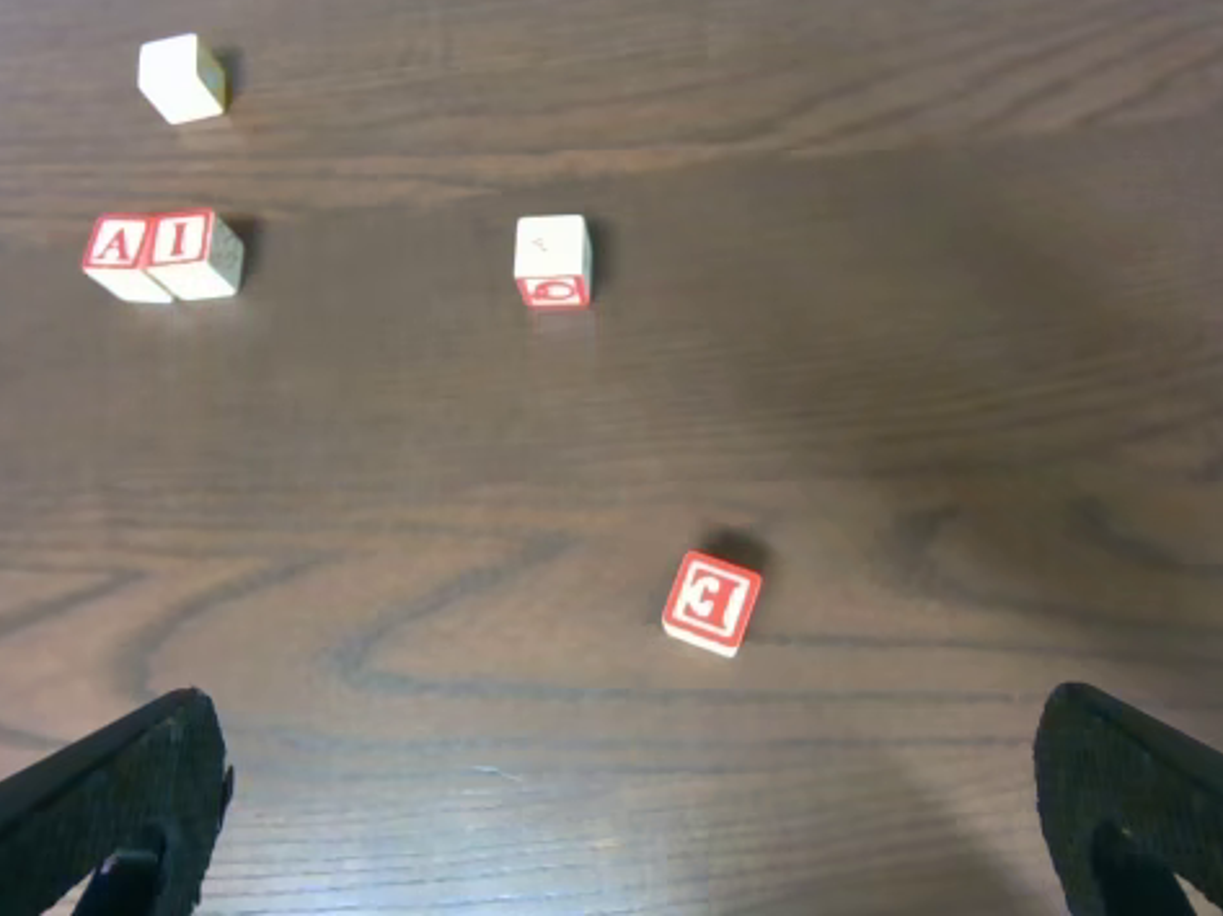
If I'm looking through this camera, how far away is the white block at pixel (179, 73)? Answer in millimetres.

It's roughly 428 mm from the lens.

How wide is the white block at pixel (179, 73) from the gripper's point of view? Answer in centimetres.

About 4.1 cm.

